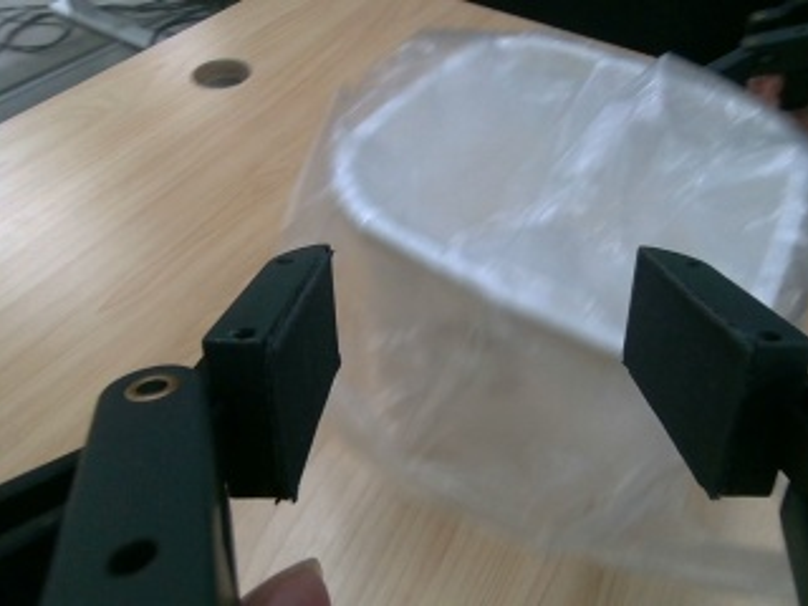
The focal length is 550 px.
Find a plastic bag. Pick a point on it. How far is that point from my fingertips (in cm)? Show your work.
Where the fingertips would meet: at (476, 279), depth: about 10.8 cm
Plastic bag: at (528, 152), depth: about 17.8 cm
Forward = object depth - fingertip depth = 17.8 - 10.8 = 7.0 cm
Right of the fingertips: about 2.0 cm
Down from the fingertips: about -4.4 cm
Straight-line distance = sqrt(forward^2 + right^2 + down^2) = sqrt(7.0^2 + 2.0^2 + (-4.4)^2) = 8.5 cm
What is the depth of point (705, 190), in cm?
16.3
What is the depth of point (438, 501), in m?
0.254
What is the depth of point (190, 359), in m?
0.293
